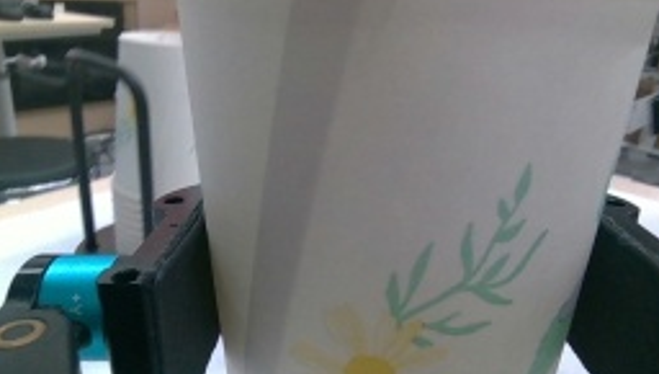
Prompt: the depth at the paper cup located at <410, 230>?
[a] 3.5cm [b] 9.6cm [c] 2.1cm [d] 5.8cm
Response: d

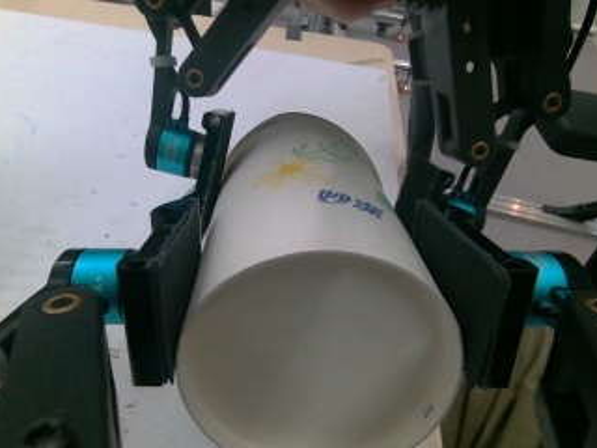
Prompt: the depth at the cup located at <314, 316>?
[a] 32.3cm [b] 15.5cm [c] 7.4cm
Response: c

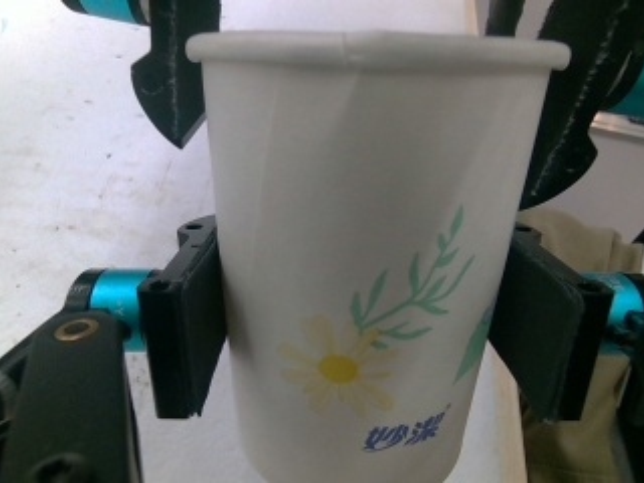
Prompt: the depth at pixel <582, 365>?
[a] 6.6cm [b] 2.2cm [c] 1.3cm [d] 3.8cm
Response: a

